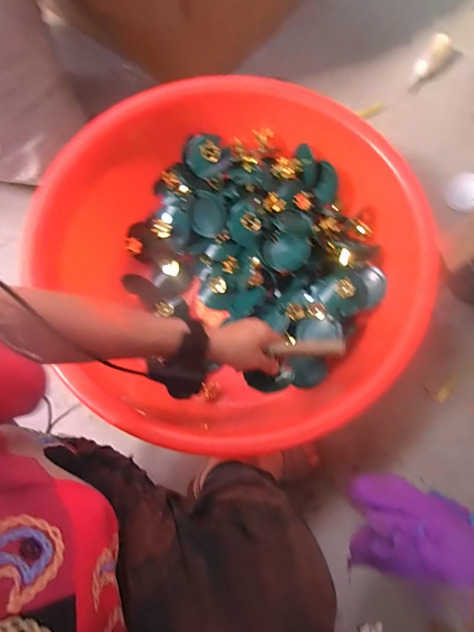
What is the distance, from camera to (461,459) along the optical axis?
24.20 inches

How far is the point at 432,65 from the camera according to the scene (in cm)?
82.1

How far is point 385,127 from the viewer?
828 mm

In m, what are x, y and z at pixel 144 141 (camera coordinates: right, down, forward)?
(-0.153, -0.291, 0.643)

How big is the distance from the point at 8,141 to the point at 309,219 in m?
0.535

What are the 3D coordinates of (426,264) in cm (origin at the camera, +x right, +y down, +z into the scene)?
(27.5, -7.3, 51.3)

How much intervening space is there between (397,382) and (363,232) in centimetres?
27.7

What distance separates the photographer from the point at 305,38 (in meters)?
0.838

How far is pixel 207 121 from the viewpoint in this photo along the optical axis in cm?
65.2

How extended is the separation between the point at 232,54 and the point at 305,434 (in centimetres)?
89.9

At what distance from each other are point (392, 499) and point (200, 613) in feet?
0.761

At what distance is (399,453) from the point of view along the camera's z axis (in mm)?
578

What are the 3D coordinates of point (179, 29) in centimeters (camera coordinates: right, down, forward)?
(-11.8, -60.5, 82.1)

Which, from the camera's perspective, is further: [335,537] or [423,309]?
[335,537]

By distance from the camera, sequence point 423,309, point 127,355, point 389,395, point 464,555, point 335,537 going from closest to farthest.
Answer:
point 464,555, point 127,355, point 423,309, point 335,537, point 389,395

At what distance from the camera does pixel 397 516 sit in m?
0.330

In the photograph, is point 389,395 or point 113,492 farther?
point 389,395

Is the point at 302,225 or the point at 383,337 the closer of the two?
the point at 383,337

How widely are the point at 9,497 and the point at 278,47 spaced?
3.173 ft

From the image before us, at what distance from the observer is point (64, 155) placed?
1.937 feet

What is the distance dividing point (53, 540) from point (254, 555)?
0.121 metres

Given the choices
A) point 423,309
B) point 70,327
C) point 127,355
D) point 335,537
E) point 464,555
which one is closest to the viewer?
point 464,555

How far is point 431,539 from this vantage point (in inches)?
11.50
